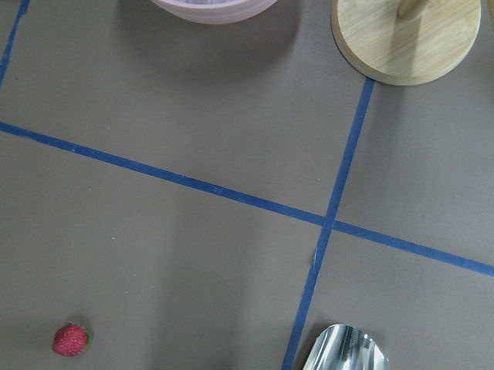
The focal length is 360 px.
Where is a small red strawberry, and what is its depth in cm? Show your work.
Location: (72, 339)
Edges: (60, 329), (82, 351)
Span in pixels = √((82 − 60)² + (351 − 329)²) = 31 px
Physical span ≈ 3.2 cm
Depth = focal length × physical span / span in pixels = 360 × 3.2 / 31 = 37.2 cm
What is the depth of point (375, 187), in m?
0.367
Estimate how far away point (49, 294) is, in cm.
38.8
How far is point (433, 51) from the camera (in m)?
0.358
